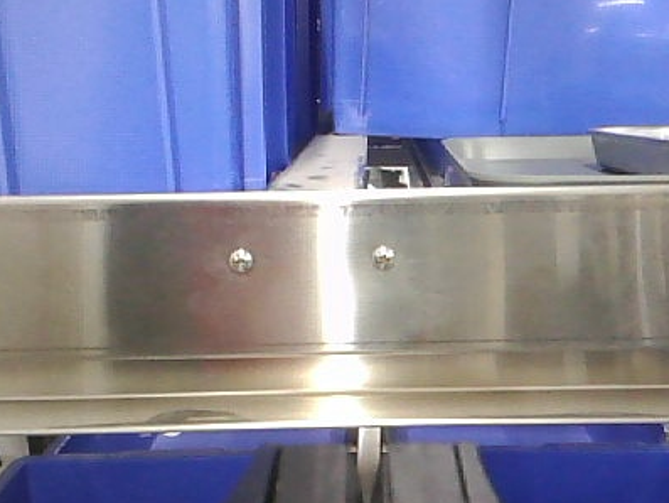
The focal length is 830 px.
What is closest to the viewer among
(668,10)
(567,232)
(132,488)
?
(567,232)

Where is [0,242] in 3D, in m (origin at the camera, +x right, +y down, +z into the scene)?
(-0.132, -0.004, 0.335)

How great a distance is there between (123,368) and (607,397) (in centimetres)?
20.0

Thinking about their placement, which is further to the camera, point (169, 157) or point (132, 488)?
point (132, 488)

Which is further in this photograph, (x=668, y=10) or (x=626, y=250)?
(x=668, y=10)

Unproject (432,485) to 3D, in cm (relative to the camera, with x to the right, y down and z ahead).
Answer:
(1.1, 2.7, 9.7)

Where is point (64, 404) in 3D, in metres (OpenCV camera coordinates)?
(-0.112, 0.064, 0.352)

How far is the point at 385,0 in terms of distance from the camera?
21.81 inches

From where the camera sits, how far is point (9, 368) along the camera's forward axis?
13.66 inches

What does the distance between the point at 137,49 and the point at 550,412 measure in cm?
22.4

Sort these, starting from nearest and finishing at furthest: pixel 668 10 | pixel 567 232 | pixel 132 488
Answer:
pixel 567 232 → pixel 668 10 → pixel 132 488

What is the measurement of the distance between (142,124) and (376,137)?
0.855 feet

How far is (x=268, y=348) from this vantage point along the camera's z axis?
1.123ft

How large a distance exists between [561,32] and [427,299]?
0.31 m

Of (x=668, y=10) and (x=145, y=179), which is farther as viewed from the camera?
(x=668, y=10)

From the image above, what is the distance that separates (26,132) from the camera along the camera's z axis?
34.1 centimetres

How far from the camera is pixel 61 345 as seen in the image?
34.4 cm

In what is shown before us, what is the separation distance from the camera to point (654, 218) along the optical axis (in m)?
0.32

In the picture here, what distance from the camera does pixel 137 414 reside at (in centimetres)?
35.1

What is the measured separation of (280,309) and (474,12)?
311 millimetres

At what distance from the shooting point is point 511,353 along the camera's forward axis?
338mm

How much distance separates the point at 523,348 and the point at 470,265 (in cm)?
4.2

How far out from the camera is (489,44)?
22.32 inches
